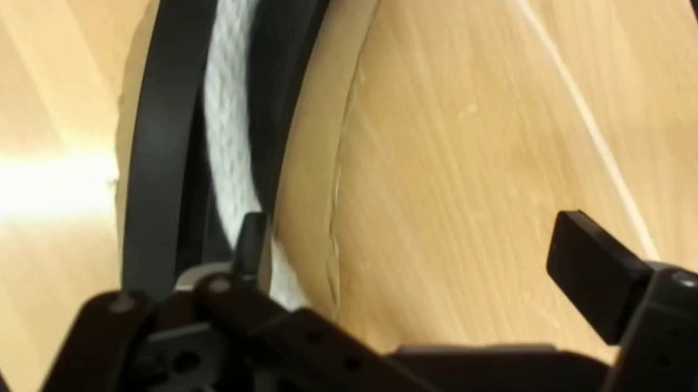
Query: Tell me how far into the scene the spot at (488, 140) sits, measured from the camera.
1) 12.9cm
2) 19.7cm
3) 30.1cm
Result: 3) 30.1cm
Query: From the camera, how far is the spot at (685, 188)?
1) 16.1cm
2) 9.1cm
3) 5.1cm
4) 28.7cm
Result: 4) 28.7cm
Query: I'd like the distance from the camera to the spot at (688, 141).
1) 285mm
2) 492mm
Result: 1) 285mm
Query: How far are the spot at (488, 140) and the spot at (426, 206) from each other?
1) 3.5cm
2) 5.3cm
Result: 2) 5.3cm
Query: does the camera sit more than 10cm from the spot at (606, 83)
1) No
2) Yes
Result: 2) Yes
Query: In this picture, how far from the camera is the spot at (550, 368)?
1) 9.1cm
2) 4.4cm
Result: 1) 9.1cm
